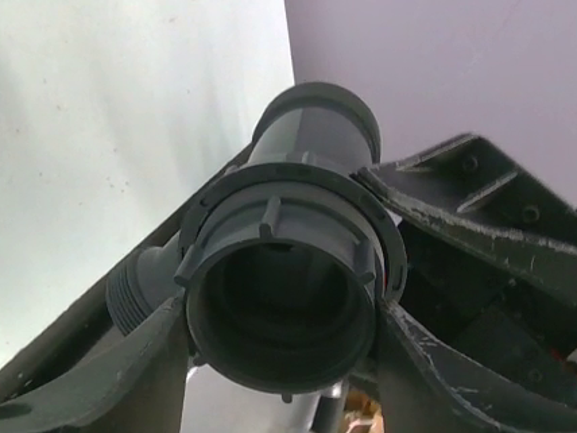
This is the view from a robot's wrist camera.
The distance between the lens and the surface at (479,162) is 8.2 inches.
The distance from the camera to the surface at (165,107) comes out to 19.3 inches.
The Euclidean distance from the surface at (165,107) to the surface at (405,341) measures 16.7 inches.
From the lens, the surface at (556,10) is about 26.3 inches away.
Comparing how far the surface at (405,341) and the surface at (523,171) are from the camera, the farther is the surface at (523,171).
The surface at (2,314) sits 13.4 inches from the camera.
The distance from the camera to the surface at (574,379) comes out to 7.9 inches.
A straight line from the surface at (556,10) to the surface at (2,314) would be 27.5 inches long.
